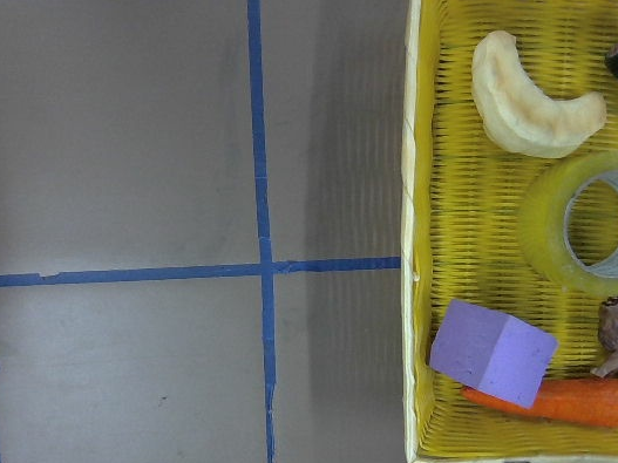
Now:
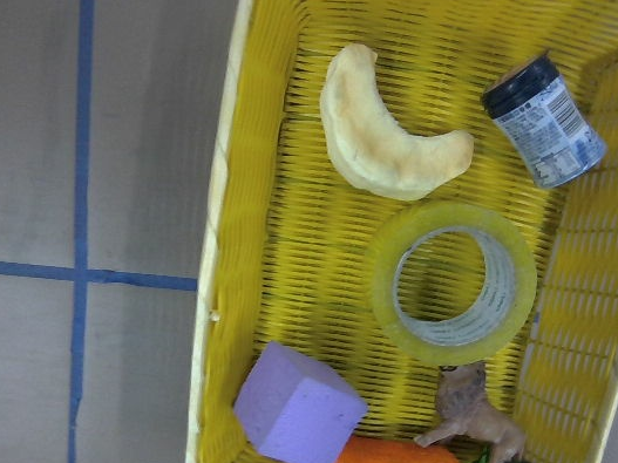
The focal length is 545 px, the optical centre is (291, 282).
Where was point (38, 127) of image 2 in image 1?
[220, 142]
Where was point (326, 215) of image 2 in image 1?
[480, 183]
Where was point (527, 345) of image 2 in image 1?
out of view
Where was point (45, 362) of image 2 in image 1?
[240, 354]
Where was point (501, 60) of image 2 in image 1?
[613, 30]
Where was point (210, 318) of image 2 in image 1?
[413, 278]
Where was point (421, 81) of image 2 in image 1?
[548, 57]
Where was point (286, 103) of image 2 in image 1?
[436, 91]
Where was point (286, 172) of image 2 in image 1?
[441, 151]
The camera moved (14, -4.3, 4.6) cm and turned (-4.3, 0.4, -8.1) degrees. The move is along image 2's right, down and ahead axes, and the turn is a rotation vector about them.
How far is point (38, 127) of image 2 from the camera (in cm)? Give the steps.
Match in image 1: (220, 142)
Lens distortion: small
Without the rotation = (220, 142) rotated by (4.3, -0.4, 8.1) degrees = (238, 88)
Parallax in x = 238 − 38 = 200 px
Pixels from centre = 238 − 291 = -53 px
Depth = (focal length × move right − pixels from centre × move ahead) / parallax = (545 × 14 − (-53) × 4.6) / 200 = (7630 − (-243.8)) / 200 = 7873.8 / 200 = 39.4 cm
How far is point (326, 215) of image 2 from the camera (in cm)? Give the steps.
Match in image 1: (480, 183)
Lens distortion: small
Without the rotation = (480, 183) rotated by (4.3, -0.4, 8.1) degrees = (494, 168)
Parallax in x = 494 − 326 = 168 px
Pixels from centre = 494 − 291 = 203 px
Depth = (focal length × move right − pixels from centre × move ahead) / parallax = (545 × 14 − 203 × 4.6) / 168 = (7630 − 933.8) / 168 = 6696.2 / 168 = 39.9 cm
